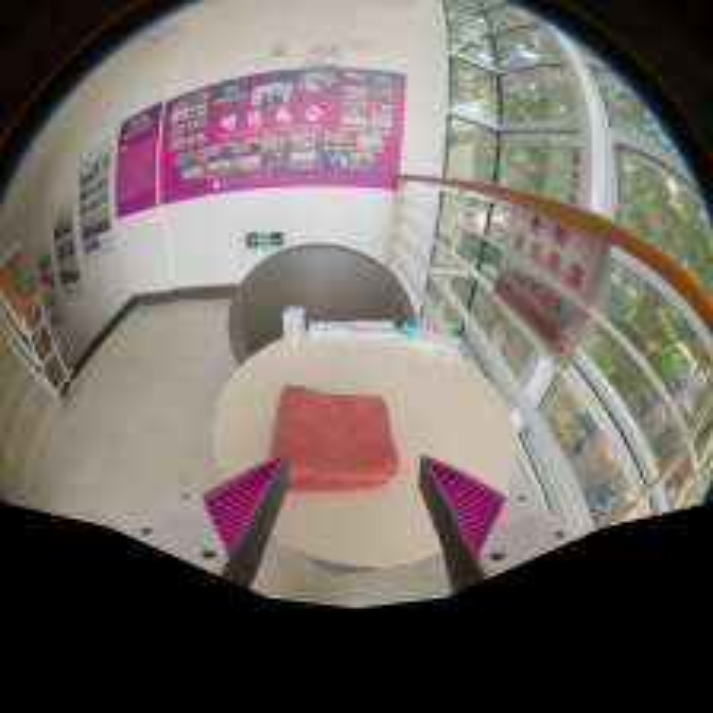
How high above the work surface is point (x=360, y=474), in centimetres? Its height is 3.9 cm.
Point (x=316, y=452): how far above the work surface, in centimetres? It's 3.6 cm up.
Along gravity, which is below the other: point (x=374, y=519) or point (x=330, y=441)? Point (x=374, y=519) is lower.
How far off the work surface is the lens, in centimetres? It's 39.0 cm up.
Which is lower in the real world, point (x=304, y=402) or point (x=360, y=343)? It's point (x=360, y=343).
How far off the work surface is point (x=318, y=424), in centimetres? It's 3.4 cm up.
